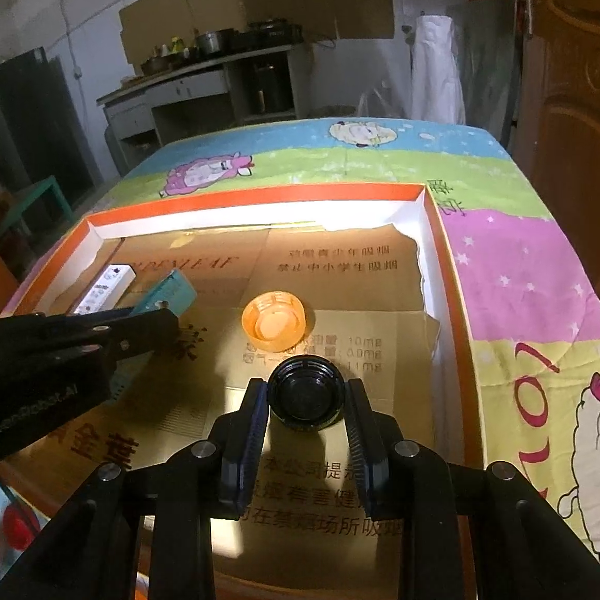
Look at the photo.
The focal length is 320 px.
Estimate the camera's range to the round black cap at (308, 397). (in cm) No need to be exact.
It's 12 centimetres away.
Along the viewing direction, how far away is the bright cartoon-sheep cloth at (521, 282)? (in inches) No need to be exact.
It's about 7 inches away.
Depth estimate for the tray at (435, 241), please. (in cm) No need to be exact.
Depth: 17 centimetres.
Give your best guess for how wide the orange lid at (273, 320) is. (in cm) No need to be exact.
I'd estimate 3 centimetres.
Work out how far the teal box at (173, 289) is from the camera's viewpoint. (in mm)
I'd estimate 166 millimetres.
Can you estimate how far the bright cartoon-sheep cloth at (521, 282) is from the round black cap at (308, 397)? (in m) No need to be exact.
Around 0.16 metres, point to point.
